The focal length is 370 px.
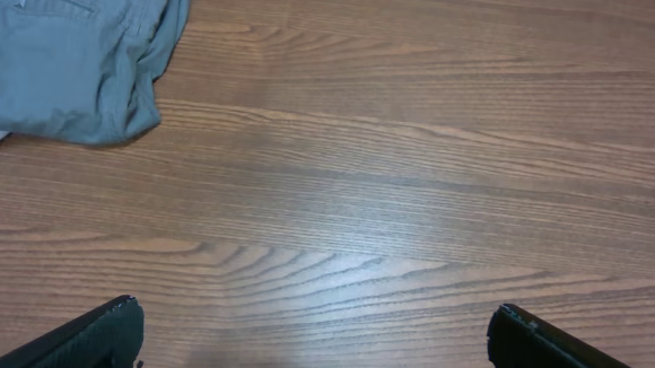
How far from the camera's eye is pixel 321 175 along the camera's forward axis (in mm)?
402

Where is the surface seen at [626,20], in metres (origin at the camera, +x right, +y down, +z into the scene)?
(0.433, -0.237, 0.540)

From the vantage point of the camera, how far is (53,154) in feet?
1.243

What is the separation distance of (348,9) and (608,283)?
446 mm

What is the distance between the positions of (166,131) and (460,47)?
1.262 feet

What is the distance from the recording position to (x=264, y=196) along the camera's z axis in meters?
0.386

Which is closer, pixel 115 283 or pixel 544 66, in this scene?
pixel 115 283

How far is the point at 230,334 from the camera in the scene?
33.5 cm

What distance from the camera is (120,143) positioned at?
391 mm

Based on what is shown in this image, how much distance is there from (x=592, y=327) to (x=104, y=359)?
445mm

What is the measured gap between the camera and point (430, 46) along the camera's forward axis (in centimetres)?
48.5

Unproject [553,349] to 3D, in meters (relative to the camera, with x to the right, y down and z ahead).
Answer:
(0.044, 0.032, 0.071)

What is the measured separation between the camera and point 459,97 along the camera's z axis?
45.9 cm

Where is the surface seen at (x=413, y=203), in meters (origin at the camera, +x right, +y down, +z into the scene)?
(0.093, 0.022, 0.401)

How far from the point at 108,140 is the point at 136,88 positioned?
0.207 ft

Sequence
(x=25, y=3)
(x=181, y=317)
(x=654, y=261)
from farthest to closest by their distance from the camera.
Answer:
(x=654, y=261) → (x=25, y=3) → (x=181, y=317)

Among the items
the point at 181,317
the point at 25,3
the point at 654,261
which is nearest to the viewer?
the point at 181,317

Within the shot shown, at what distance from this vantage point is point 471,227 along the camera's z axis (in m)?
0.398

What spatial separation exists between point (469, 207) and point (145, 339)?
0.351 meters

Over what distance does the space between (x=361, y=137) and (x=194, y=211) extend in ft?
0.659

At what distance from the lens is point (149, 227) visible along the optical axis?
362 millimetres

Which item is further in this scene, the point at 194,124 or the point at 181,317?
the point at 194,124
